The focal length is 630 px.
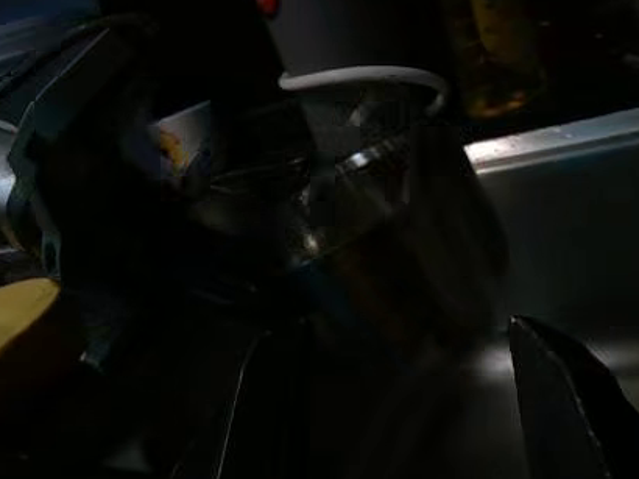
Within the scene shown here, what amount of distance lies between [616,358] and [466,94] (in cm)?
25.1

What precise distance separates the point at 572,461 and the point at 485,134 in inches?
18.22

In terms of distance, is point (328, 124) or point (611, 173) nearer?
point (611, 173)

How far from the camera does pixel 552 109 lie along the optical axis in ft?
1.613

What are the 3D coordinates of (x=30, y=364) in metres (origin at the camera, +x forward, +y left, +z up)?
(0.348, 0.154, -0.066)

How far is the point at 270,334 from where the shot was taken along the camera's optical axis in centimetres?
9.9

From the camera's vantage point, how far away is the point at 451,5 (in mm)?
487

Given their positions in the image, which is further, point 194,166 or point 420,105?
point 194,166

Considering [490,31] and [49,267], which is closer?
[49,267]

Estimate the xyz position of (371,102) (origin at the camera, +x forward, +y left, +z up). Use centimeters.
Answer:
(53.2, -4.4, 11.7)

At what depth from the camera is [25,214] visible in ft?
0.846

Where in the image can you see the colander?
(391, 228)

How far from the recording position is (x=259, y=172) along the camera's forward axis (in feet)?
2.176

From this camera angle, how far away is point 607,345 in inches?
19.92

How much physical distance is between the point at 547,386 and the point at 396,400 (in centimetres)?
46.4

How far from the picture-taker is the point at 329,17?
51.8cm

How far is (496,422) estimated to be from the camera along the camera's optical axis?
501 mm

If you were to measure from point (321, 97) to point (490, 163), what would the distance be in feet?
0.516
